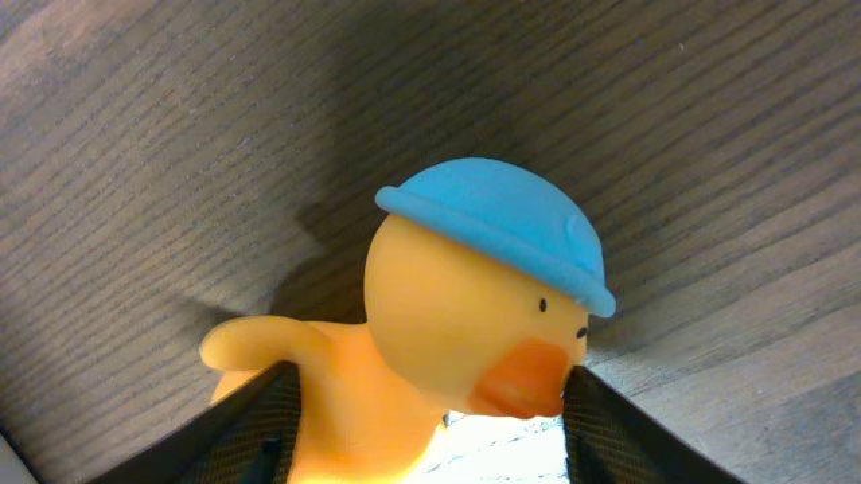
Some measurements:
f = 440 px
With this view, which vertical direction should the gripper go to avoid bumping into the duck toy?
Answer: Down
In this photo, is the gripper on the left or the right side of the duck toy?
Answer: Left
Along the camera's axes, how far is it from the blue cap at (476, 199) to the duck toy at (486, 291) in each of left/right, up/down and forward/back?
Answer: Right 0.1 cm / down 1.6 cm / back 0.2 cm
